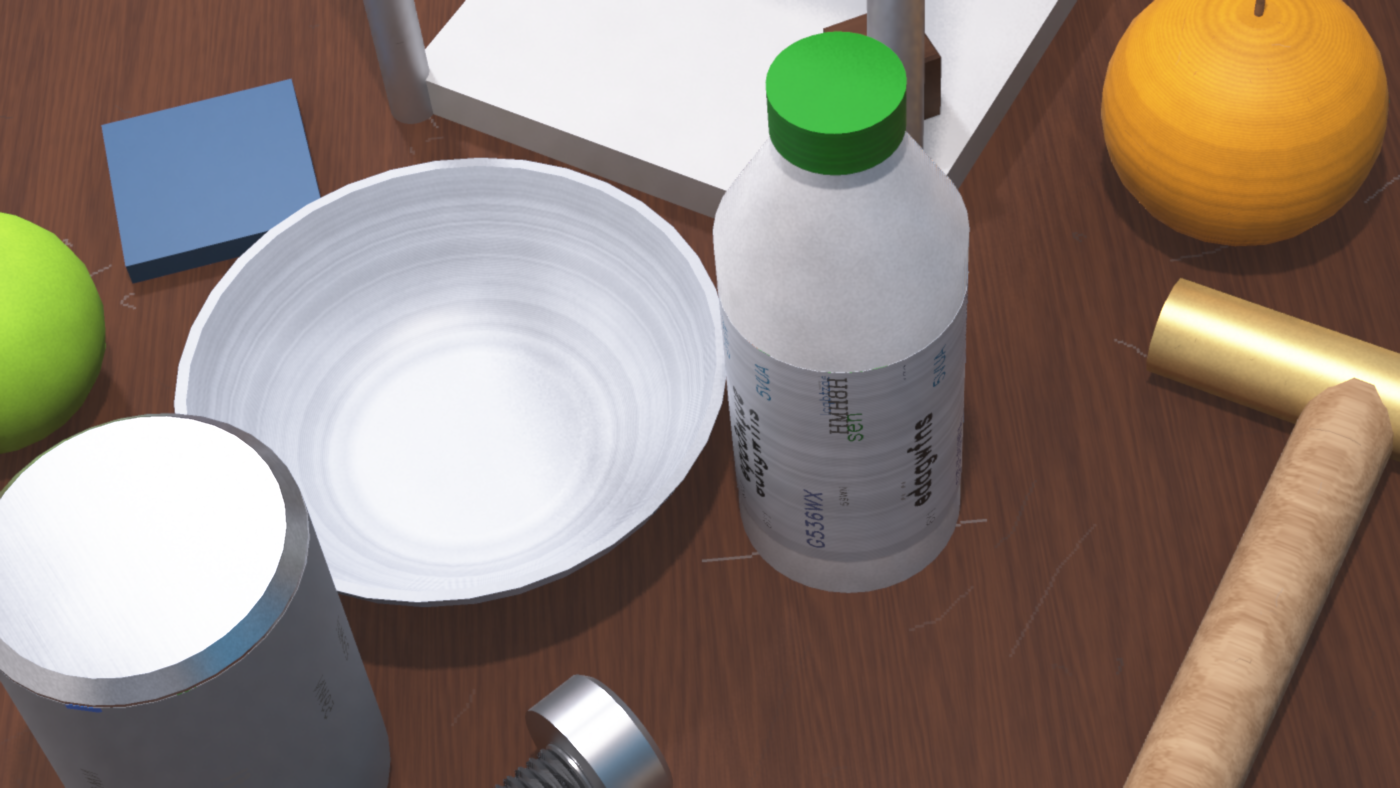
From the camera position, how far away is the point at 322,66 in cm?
74.1

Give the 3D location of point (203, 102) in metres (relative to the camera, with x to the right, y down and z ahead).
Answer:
(-0.151, -0.089, 0.724)

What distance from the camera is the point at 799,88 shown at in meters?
0.504

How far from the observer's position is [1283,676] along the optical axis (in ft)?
1.864

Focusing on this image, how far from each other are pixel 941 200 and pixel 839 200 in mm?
30

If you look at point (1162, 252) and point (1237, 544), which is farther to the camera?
point (1162, 252)

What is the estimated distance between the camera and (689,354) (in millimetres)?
630

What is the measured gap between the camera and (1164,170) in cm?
63.5

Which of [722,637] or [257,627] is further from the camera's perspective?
[722,637]

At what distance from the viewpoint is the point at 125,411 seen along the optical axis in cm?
66.4

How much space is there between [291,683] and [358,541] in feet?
0.381

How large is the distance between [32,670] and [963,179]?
0.320m

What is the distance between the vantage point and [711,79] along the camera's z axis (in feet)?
2.315

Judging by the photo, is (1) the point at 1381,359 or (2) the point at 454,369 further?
(2) the point at 454,369

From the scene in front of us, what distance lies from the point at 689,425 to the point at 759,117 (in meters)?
0.121

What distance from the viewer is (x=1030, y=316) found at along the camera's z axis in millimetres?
663

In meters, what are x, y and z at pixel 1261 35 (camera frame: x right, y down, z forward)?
(0.147, -0.094, 0.623)
